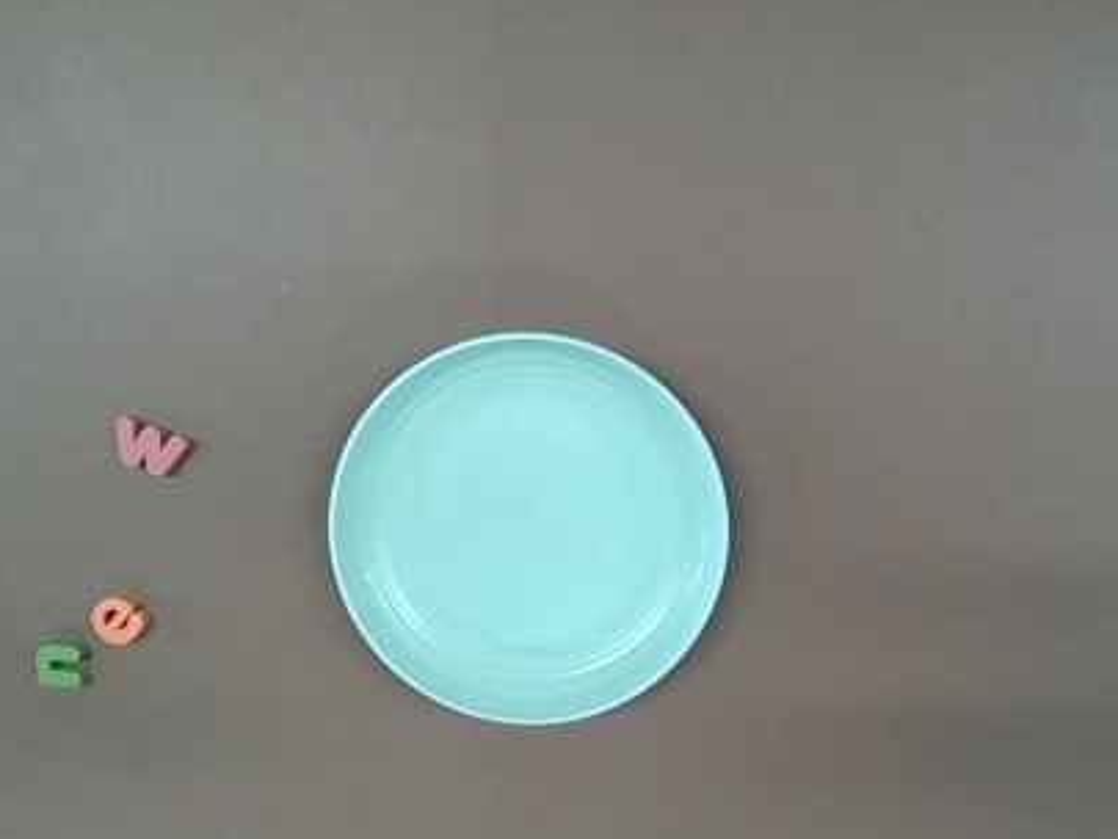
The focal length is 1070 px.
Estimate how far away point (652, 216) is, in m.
0.521
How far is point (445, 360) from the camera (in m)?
0.514
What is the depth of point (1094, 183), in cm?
51.5
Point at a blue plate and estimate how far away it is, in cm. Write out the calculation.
Pixel: (531, 509)
Edge pixels: (329, 529), (727, 529)
Size in the image = 727 - 329 = 398 px
True size ≈ 19.8 cm
Distance = focal length · true size / size in the image = 1070 · 19.8 / 398 = 53.2 cm
